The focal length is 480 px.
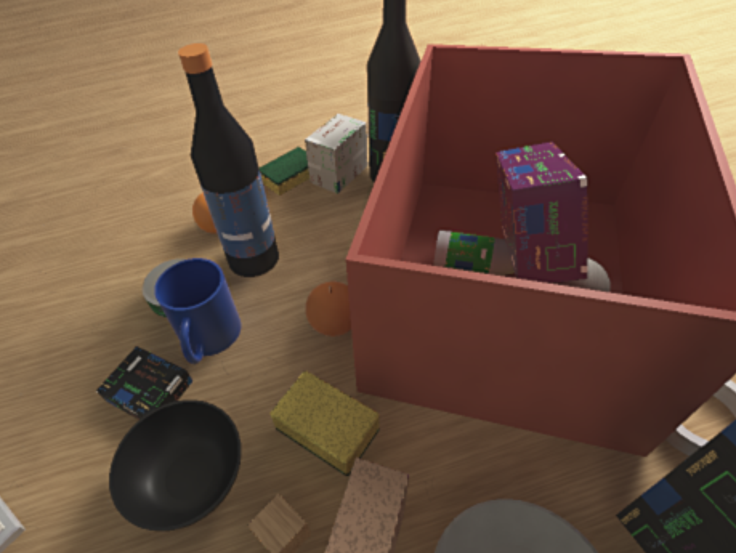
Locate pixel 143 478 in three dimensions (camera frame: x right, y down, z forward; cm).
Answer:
(-23.4, 21.0, 47.5)

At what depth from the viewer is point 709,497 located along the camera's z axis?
1.168 ft

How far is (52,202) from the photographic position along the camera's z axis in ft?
2.665

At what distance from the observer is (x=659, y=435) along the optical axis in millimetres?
469

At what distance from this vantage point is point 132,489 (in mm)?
458

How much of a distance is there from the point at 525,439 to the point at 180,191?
661mm

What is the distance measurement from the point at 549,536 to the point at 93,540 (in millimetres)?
435

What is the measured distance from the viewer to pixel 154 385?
0.534 meters

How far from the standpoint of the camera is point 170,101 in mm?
1036

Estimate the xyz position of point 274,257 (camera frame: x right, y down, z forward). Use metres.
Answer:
(-0.136, -0.027, 0.687)

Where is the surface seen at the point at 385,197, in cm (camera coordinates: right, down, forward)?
(1.6, -7.7, 48.6)

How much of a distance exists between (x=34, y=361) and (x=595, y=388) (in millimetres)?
652

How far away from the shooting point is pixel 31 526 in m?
0.456

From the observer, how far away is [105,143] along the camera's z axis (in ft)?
3.066

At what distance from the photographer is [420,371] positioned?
48.9 cm
